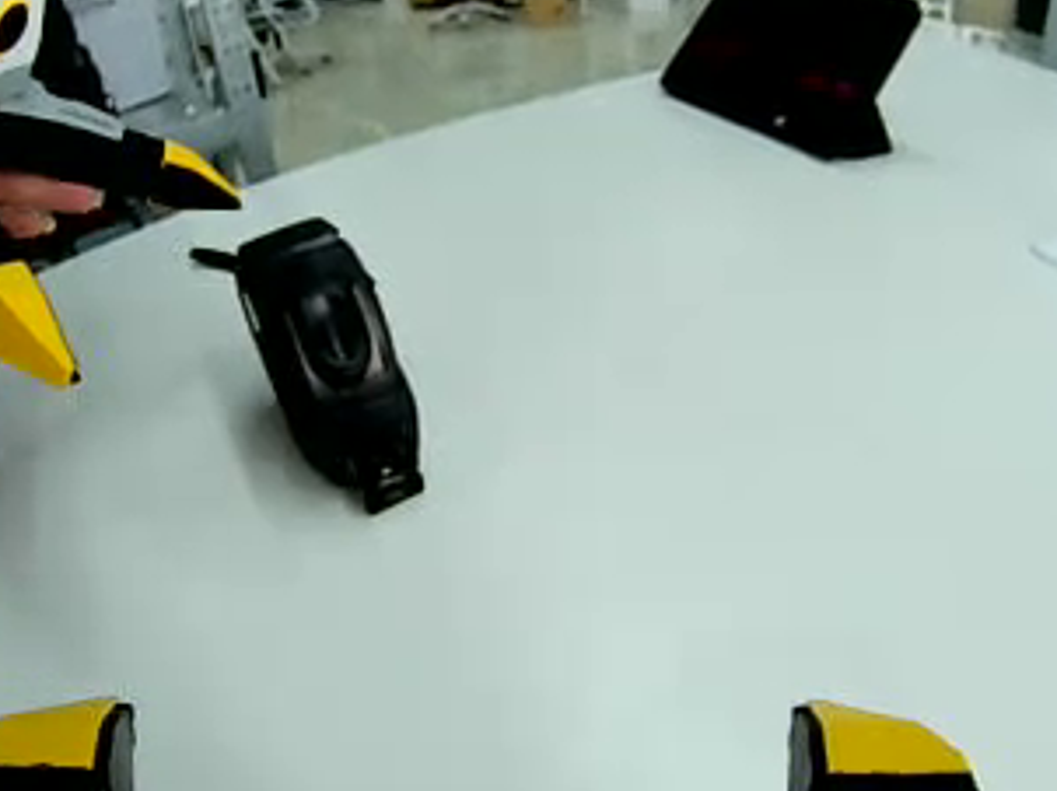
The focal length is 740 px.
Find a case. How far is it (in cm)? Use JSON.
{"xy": [330, 348], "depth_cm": 25.3}
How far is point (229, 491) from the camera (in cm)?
28.4
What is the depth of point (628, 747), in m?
0.18
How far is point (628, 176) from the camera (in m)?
0.49
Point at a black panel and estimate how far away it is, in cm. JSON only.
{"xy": [785, 54], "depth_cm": 52.5}
